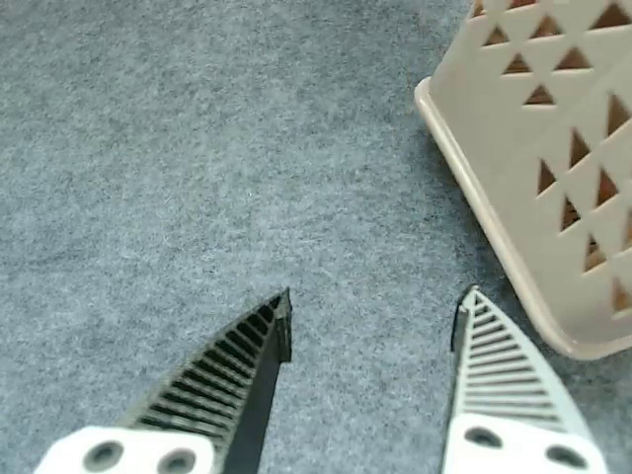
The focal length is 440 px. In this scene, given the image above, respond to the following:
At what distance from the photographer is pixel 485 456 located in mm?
67

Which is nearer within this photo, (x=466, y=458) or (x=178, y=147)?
(x=466, y=458)

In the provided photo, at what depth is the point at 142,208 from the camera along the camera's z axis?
23.4 centimetres

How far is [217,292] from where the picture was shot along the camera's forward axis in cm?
21.0

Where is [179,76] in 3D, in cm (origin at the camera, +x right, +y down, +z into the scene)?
(-8.2, -9.7, 27.0)

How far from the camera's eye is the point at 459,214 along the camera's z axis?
0.214 metres

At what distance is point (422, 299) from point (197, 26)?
0.727ft

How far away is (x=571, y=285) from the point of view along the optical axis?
0.498ft

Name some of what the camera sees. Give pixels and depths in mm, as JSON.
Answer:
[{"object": "basket", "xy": [474, 173], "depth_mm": 188}, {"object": "bench", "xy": [148, 148], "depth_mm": 250}]

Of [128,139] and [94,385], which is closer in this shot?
[94,385]

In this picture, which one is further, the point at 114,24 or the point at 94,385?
the point at 114,24

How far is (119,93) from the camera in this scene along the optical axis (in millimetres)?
269

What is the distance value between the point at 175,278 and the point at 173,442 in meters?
0.149

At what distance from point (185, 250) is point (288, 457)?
0.107 meters

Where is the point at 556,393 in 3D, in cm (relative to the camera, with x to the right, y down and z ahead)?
(4.3, 2.8, 8.0)

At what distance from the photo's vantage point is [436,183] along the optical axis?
0.222 m

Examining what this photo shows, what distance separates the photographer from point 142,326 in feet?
0.680
